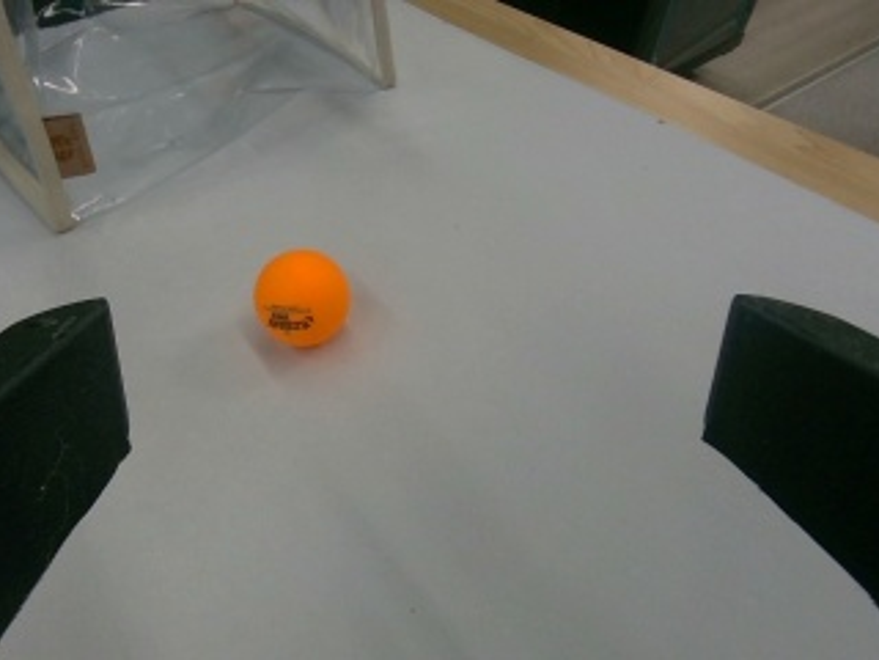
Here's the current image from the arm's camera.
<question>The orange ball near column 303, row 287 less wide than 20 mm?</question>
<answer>No</answer>
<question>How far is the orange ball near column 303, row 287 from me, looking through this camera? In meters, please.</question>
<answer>About 0.234 m</answer>
